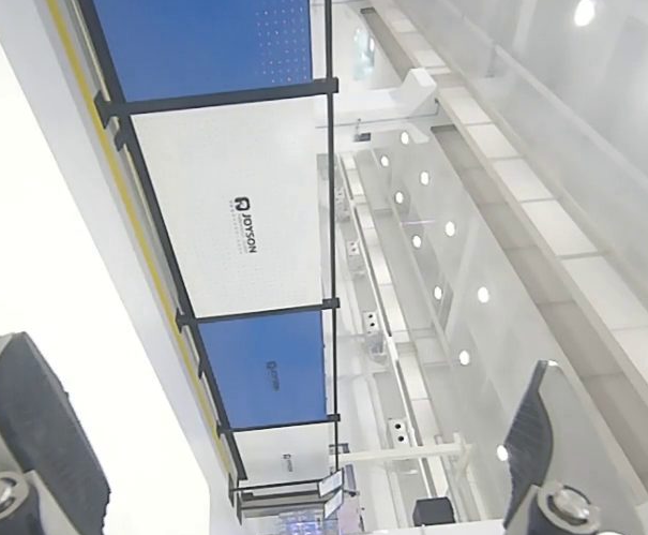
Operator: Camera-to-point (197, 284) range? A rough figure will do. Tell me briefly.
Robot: I'd estimate 2.8 m.
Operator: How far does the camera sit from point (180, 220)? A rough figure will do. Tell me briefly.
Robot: That's 2.5 m.
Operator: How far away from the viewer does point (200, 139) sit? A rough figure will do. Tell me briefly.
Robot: 2.3 m, roughly.
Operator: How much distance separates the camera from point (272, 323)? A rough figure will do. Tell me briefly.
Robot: Maybe 3.0 m.
